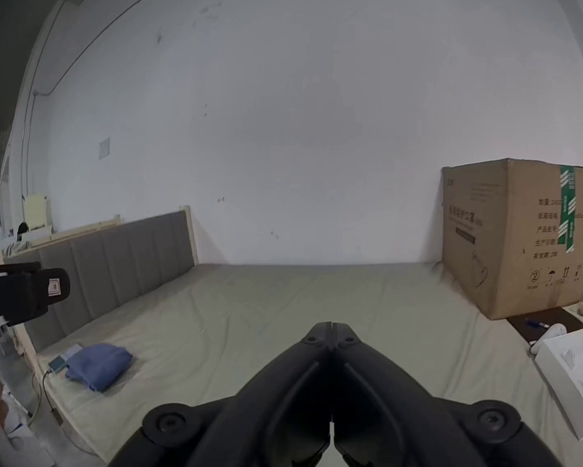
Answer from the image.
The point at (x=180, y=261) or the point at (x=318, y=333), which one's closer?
The point at (x=318, y=333)
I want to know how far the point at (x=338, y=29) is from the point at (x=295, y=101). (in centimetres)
52.1 cm
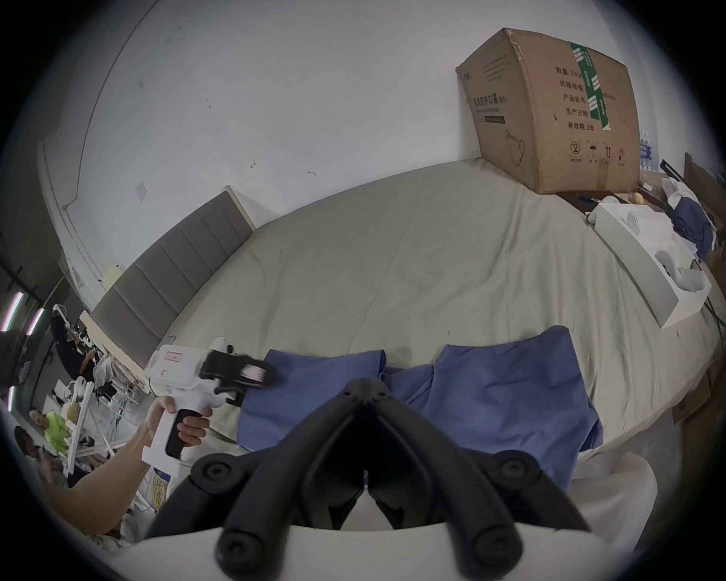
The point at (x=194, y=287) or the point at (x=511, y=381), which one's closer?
The point at (x=511, y=381)
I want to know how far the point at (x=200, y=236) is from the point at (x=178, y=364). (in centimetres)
107.9 cm
